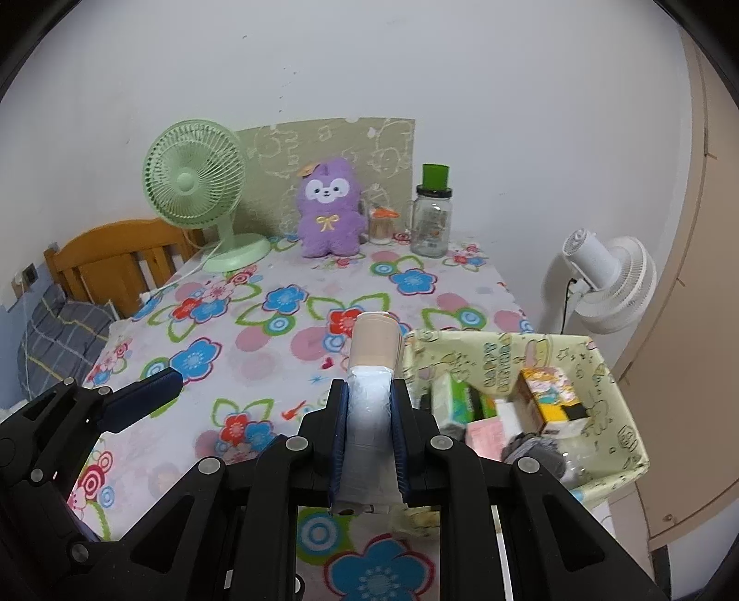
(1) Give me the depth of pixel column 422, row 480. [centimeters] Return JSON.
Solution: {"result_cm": 7.0}
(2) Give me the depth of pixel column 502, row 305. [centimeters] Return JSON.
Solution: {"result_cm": 44.2}
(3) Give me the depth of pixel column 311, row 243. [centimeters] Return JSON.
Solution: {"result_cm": 56.3}
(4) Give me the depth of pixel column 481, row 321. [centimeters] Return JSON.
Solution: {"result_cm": 40.9}
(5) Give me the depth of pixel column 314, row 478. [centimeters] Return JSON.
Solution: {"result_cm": 7.1}
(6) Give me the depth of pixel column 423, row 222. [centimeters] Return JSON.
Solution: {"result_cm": 53.9}
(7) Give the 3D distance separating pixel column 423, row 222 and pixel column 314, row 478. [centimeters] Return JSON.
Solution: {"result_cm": 53.8}
